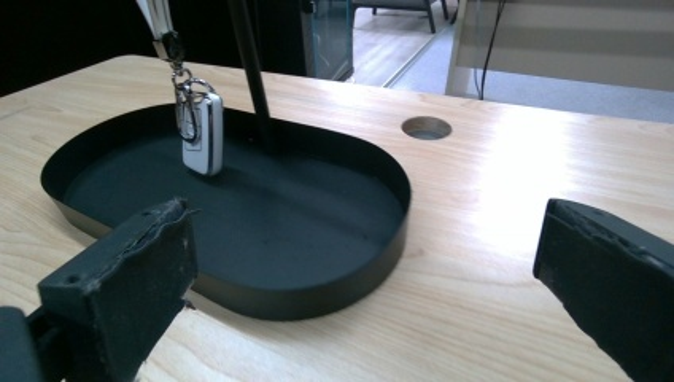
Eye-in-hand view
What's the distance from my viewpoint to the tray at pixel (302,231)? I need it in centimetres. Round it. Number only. 23
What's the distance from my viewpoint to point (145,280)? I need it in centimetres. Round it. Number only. 7
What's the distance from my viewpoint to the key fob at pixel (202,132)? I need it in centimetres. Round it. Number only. 27
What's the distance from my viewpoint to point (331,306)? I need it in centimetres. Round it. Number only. 18
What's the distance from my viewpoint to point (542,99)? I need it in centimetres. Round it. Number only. 171
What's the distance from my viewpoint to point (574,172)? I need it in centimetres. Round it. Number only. 27
